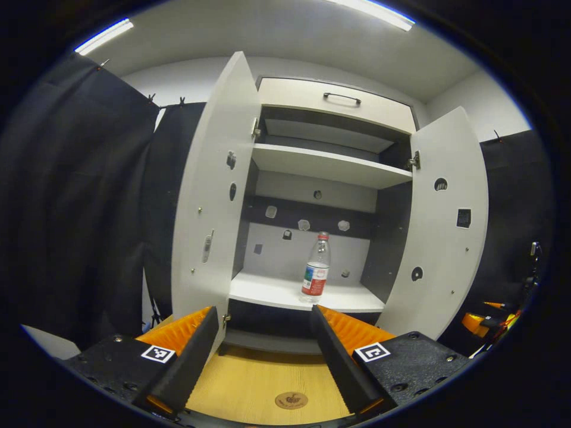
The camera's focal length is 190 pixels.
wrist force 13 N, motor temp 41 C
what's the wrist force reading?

The wrist force reads 13 N.

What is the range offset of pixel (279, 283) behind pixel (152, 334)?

564 mm

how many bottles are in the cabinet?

There is one bottle in the cabinet.

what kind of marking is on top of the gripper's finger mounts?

Each one has a square black-and-white fiducial-style tag.

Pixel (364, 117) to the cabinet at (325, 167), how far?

223 mm

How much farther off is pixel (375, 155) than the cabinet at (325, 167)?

135 mm

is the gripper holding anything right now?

No, the gripper is open with nothing between its fingers.

